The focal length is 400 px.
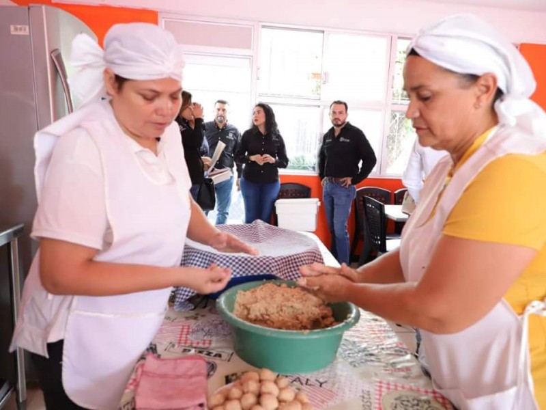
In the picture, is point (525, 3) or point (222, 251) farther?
point (525, 3)

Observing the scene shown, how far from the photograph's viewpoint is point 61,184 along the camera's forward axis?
2.62 feet

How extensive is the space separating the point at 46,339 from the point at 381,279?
852 millimetres

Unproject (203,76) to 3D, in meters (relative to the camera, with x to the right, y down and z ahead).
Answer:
(-0.74, -1.37, 4.32)

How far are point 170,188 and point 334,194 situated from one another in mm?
3245

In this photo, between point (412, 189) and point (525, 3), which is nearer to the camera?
point (412, 189)

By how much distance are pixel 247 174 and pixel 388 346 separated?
3036 millimetres

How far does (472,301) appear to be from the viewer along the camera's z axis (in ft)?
2.32

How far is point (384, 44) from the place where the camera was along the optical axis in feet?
14.7

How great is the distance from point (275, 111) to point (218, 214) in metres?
1.32

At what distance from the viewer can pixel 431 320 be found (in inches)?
29.3

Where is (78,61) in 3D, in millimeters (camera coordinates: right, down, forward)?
(-452, -333, 940)

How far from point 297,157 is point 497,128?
388 centimetres

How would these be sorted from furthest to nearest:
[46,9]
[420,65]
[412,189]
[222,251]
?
1. [412,189]
2. [46,9]
3. [222,251]
4. [420,65]

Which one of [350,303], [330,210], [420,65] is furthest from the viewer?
[330,210]

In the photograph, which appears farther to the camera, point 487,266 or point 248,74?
point 248,74

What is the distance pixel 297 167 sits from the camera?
4.66 meters

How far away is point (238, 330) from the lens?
981mm

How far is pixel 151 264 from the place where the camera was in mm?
952

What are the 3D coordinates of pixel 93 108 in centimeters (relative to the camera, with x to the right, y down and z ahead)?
(-41, -22, 92)

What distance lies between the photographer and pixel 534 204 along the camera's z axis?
2.23 feet

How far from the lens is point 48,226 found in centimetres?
78

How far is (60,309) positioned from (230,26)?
3879 millimetres
